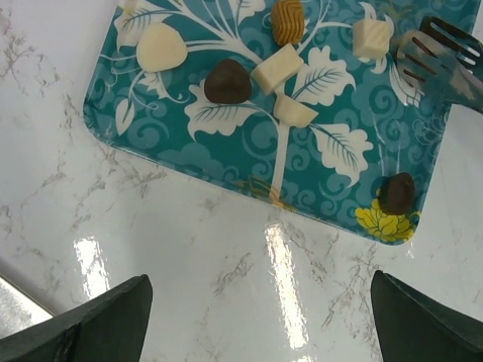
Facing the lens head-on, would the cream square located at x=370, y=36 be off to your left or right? left
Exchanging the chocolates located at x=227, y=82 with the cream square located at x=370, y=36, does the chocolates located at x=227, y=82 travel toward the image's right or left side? right
